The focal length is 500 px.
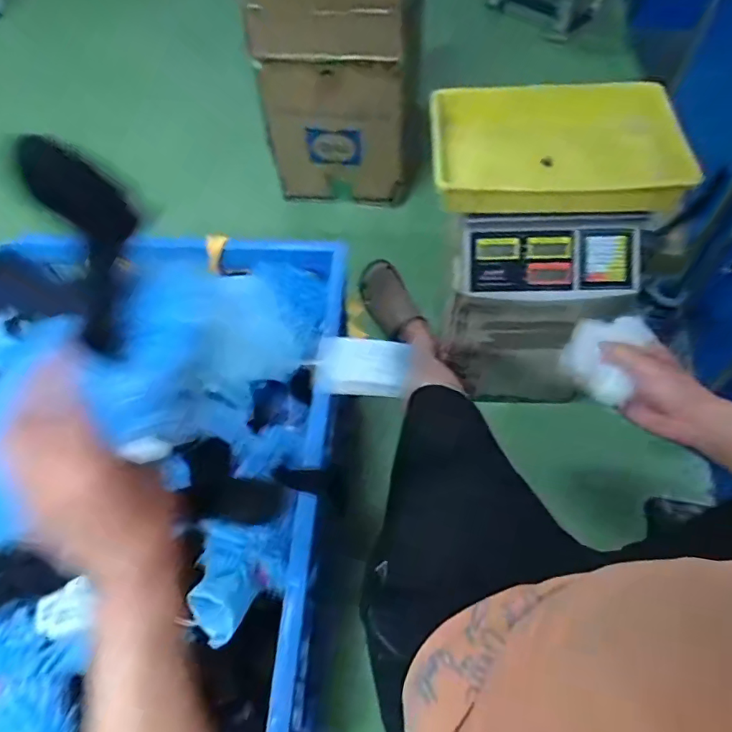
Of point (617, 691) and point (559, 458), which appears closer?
point (617, 691)

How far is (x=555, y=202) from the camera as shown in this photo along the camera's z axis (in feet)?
2.349

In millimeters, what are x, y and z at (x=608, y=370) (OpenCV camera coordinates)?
(251, 5, 515)

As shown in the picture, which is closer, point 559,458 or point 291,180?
point 559,458

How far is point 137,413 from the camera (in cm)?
29.9

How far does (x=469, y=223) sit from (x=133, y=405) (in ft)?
1.991

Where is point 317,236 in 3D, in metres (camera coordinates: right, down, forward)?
(-0.164, -0.439, 1.687)

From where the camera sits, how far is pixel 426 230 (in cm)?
166.2

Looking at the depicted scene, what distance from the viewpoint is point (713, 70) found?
0.685 m

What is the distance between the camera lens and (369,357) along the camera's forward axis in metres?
0.403

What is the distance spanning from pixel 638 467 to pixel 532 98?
834mm

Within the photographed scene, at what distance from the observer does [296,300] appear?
759mm

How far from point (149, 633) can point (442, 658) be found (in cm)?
25.1

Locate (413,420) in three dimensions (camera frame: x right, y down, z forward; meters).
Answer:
(0.063, 0.073, 0.670)

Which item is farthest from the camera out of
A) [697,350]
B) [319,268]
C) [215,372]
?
[697,350]

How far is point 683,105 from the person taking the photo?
0.732 meters

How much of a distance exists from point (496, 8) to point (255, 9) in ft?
4.353

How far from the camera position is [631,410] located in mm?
522

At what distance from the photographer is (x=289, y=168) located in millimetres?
1423

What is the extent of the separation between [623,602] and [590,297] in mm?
562

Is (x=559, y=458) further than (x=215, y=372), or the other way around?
(x=559, y=458)

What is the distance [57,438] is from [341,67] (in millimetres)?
1153

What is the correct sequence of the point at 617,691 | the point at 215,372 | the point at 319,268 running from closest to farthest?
the point at 617,691 → the point at 215,372 → the point at 319,268
